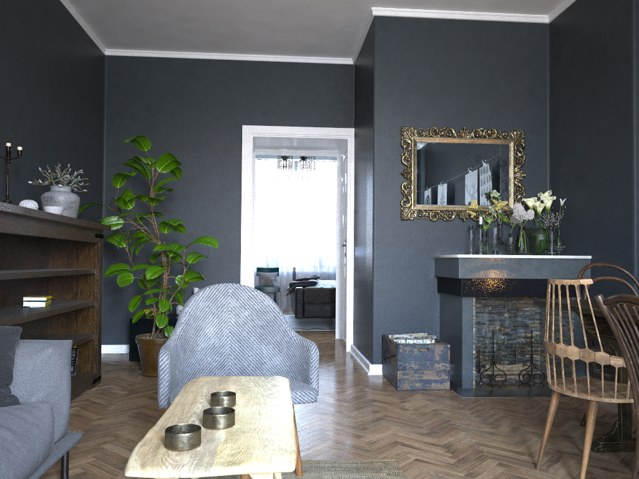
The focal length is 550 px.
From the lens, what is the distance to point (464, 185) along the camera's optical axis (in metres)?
4.58

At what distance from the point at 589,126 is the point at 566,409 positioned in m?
2.05

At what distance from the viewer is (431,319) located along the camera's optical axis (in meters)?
4.55

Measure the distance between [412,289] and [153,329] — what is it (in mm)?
2098

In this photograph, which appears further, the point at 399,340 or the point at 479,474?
the point at 399,340

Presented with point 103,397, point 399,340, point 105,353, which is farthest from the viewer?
point 105,353

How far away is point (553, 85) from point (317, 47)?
86.3 inches

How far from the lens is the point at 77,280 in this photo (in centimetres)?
408

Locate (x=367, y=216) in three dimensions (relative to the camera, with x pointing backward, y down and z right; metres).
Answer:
(-4.82, -0.28, 0.42)

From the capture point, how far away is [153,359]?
14.1 ft

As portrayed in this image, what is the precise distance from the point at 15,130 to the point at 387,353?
305 centimetres

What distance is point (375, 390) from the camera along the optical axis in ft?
12.9

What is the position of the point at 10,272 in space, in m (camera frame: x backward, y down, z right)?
(-2.74, 0.12, -1.53)

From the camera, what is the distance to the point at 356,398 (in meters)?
3.68

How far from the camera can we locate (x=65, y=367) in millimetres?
2125

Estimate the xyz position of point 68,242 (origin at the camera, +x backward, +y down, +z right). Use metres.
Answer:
(-4.08, -0.04, -1.85)

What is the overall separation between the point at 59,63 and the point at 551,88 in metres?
4.00

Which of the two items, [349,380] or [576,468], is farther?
[349,380]

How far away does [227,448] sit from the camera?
3.56 feet

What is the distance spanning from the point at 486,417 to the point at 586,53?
278 centimetres

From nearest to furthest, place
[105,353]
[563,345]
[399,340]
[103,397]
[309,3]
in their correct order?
[563,345] < [103,397] < [399,340] < [309,3] < [105,353]

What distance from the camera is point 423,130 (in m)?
4.58

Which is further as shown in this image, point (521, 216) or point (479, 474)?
point (521, 216)
